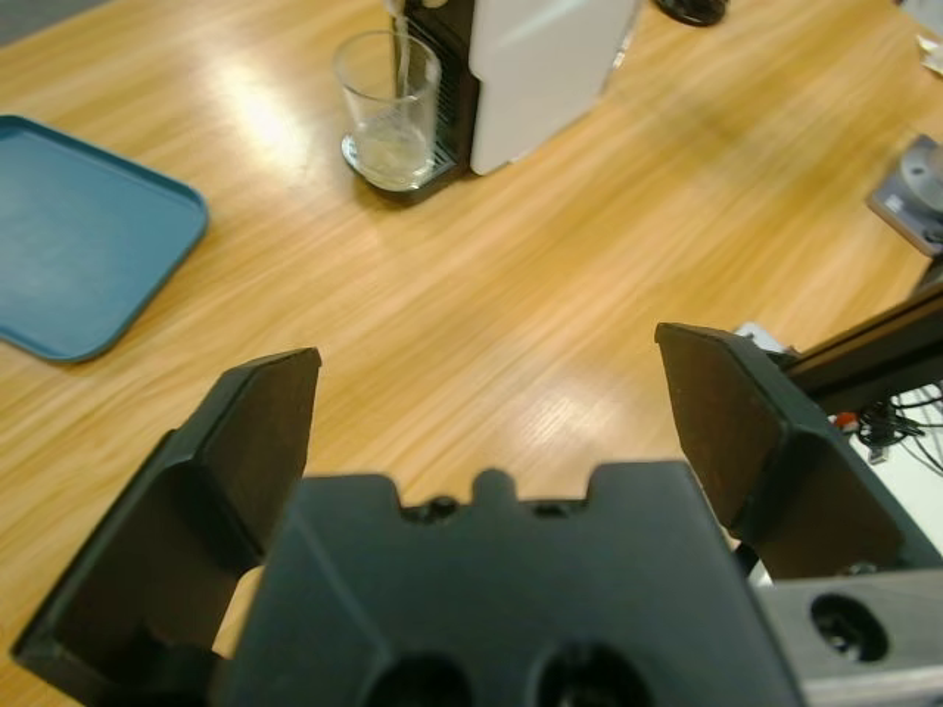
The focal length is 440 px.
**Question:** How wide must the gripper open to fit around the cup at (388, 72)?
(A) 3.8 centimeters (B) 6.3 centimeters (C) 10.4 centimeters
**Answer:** B

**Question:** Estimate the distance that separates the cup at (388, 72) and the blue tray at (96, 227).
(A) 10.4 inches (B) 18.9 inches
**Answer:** A

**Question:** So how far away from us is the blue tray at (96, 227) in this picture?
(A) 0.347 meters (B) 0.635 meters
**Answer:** A

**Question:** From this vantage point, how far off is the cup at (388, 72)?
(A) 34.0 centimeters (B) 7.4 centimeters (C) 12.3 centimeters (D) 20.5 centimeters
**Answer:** A

